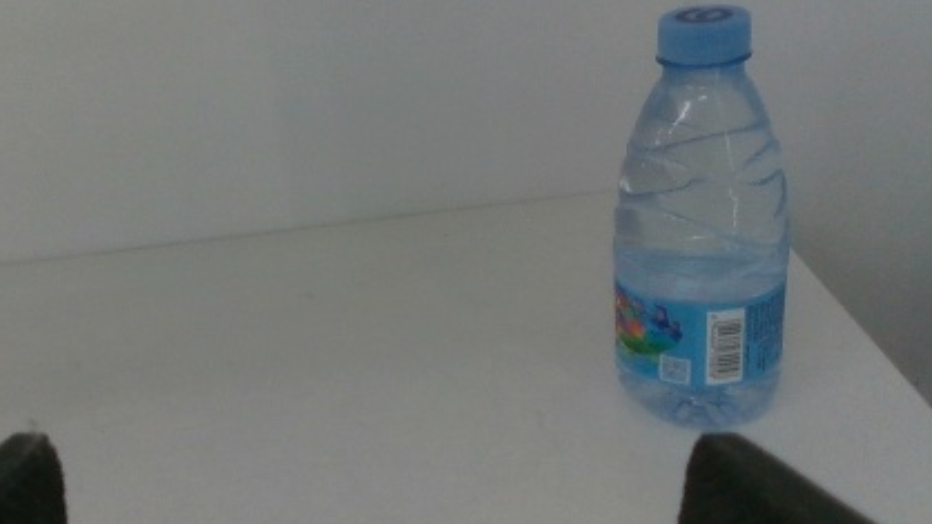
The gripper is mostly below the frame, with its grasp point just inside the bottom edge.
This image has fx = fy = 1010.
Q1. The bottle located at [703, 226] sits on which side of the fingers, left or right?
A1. right

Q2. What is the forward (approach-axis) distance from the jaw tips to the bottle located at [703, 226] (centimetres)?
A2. 25.5 centimetres

